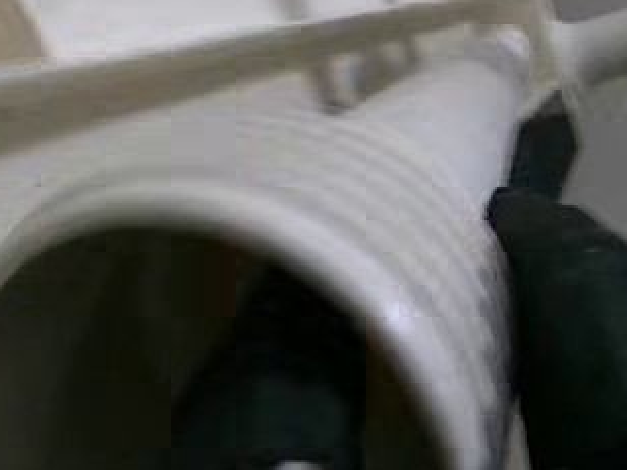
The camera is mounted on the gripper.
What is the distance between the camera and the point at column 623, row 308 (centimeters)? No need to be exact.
7

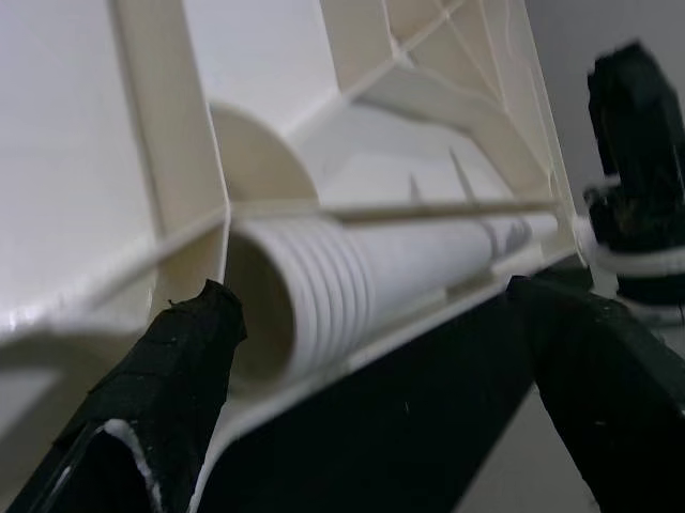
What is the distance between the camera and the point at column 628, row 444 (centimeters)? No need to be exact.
6

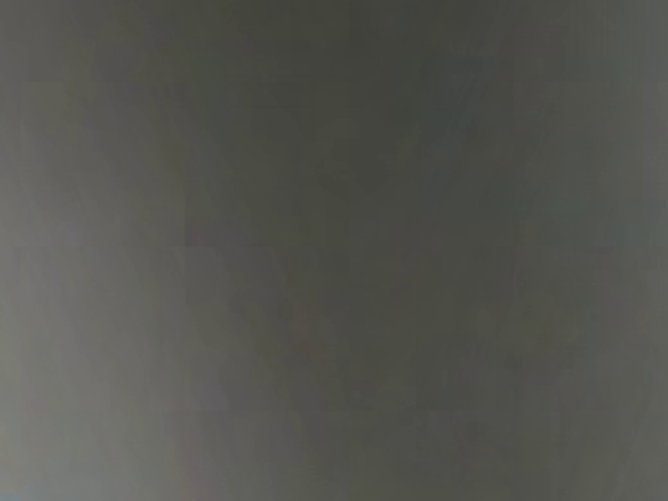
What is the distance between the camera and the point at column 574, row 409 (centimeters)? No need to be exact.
5

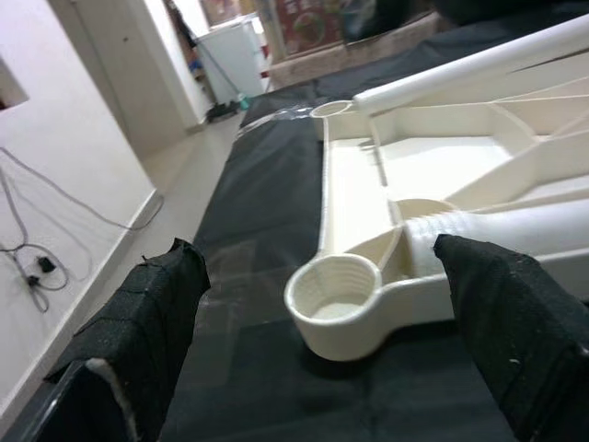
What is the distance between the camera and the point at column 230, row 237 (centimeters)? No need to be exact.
34

